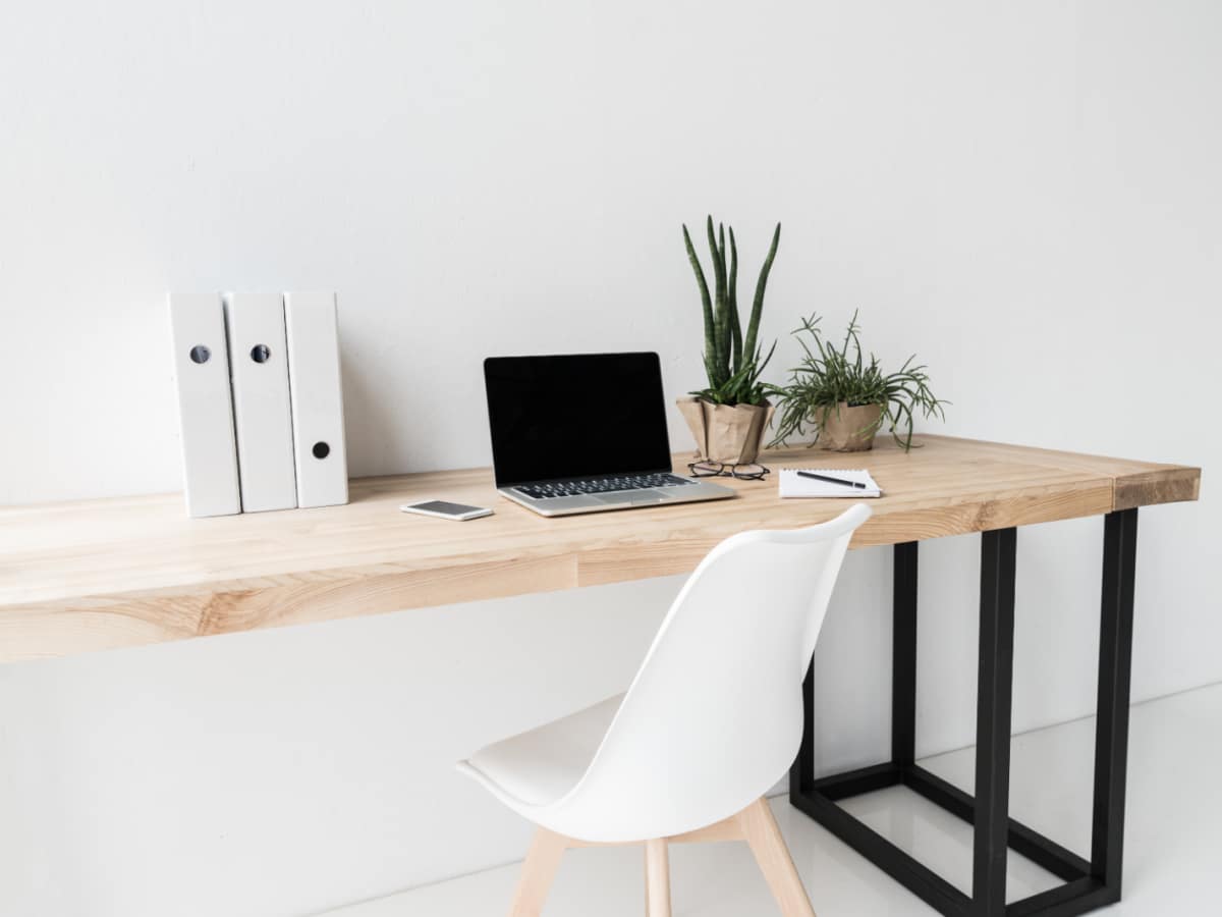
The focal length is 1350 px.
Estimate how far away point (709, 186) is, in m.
2.473
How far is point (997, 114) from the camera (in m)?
2.773
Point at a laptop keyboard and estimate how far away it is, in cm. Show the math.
Location: (600, 485)
Endpoints: (518, 490), (692, 481)
Span in pixels = sqrt((692 - 518)^2 + (490 - 481)^2) = 174 px
Actual span: about 26.9 cm
Depth = focal length * actual span / span in pixels = 1350 * 26.9 / 174 = 208.7 cm
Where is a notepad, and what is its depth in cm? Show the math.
Location: (827, 487)
Endpoints: (781, 483), (878, 484)
Span in pixels = sqrt((878 - 781)^2 + (484 - 483)^2) = 97 px
Actual span: about 14.7 cm
Depth = focal length * actual span / span in pixels = 1350 * 14.7 / 97 = 204.6 cm
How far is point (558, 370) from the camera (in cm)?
217.6
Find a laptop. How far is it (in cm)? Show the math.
Location: (585, 434)
Endpoints: (489, 397), (733, 490)
Span in pixels = sqrt((733 - 489)^2 + (490 - 397)^2) = 261 px
Actual span: about 41.7 cm
Depth = focal length * actual span / span in pixels = 1350 * 41.7 / 261 = 215.7 cm
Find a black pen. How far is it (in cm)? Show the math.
Location: (832, 479)
Endpoints: (798, 472), (864, 487)
Span in pixels = sqrt((864 - 798)^2 + (487 - 472)^2) = 68 px
Actual span: about 10.4 cm
Depth = focal length * actual span / span in pixels = 1350 * 10.4 / 68 = 206.5 cm
